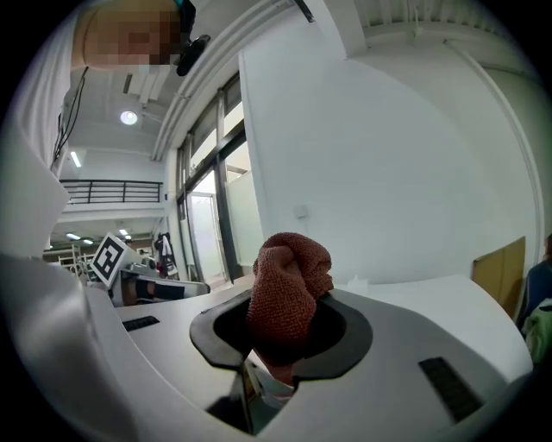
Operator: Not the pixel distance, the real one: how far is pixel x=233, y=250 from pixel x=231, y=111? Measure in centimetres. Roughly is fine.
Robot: 274cm
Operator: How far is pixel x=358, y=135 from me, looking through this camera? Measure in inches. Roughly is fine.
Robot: 27in
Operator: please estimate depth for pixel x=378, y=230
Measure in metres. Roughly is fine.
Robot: 0.65m
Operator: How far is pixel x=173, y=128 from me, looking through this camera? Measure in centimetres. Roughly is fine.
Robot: 291cm
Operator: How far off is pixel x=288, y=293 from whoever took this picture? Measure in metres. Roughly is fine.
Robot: 0.07m
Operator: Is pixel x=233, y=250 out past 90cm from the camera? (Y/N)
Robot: Y
